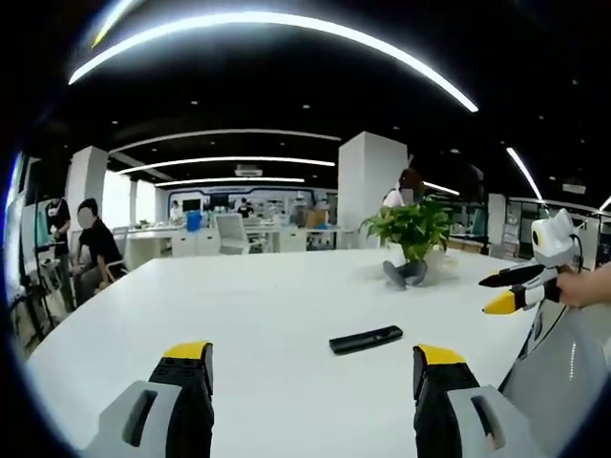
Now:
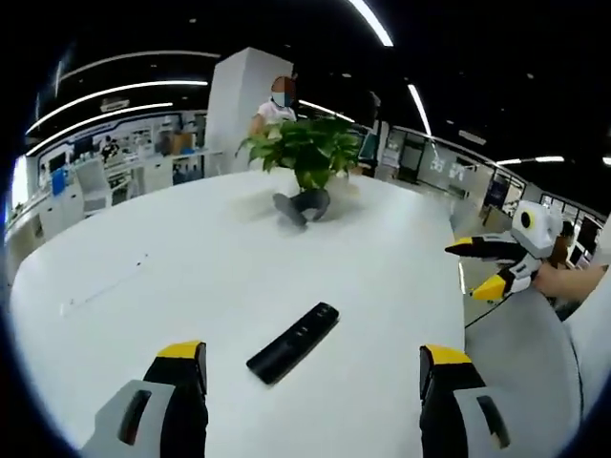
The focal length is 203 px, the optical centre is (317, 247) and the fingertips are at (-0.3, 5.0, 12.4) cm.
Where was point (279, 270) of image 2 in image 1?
[374, 308]
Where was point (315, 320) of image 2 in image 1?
[385, 331]
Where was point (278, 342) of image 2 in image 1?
[355, 335]
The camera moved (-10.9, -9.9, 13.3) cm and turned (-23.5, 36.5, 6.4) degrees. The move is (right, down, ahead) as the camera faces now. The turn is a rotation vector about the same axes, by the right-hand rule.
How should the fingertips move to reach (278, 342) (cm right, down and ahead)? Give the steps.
Match in image 1: (355, 335)
Lens distortion: small
Corrected for the turn = (355, 335) rotated by (23.5, -36.5, -6.4) degrees = (224, 250)
Disparity in y = 250 - 342 = -92 px
Pixels from centre = 250 - 247 = 3 px
Depth = (focal length × move down - pixels from centre × move ahead) / disparity = (203 × (-9.9) - 3 × 13.3) / (-92) = (-2009.7 - 39.9) / (-92) = -2049.6 / (-92) = 22.3 cm
Right of the camera ≈ -4.7 cm
Down from the camera ≈ 11.4 cm
From the fingertips = (right, down, depth) - fingertips = (-4.7, 11.4, 22.3) - (-0.3, 5.0, 12.4) = (-4.4, 6.4, 9.9) cm
Would closing now pinch that exact spot? no
